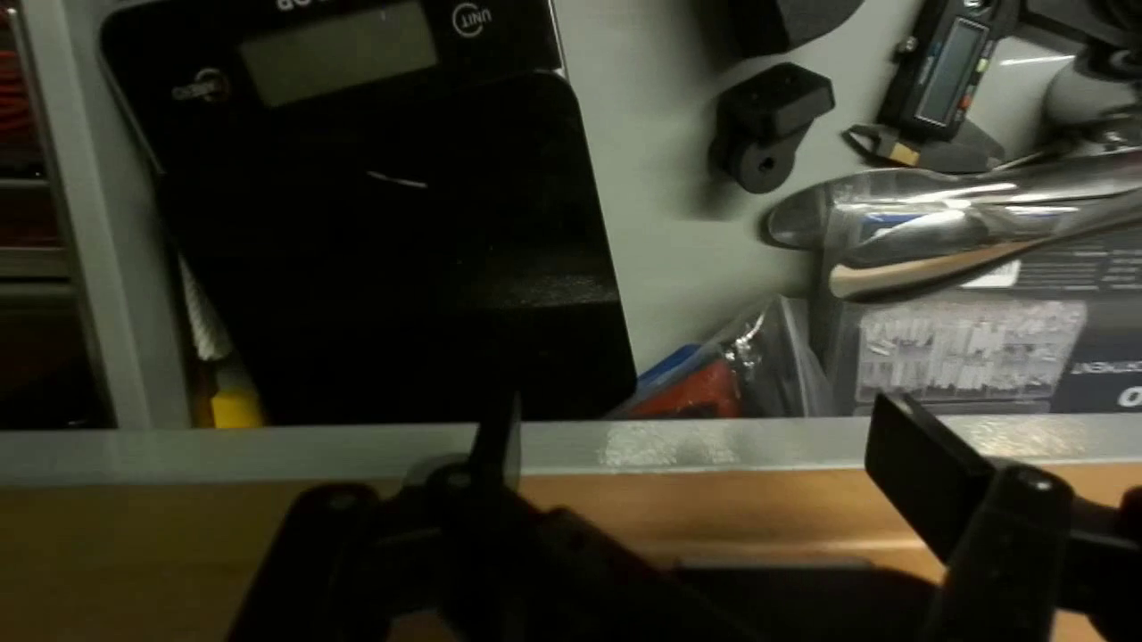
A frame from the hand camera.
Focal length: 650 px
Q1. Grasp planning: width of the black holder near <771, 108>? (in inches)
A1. Approximately 1.5in.

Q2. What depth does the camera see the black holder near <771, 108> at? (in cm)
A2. I'd say 24.7cm.

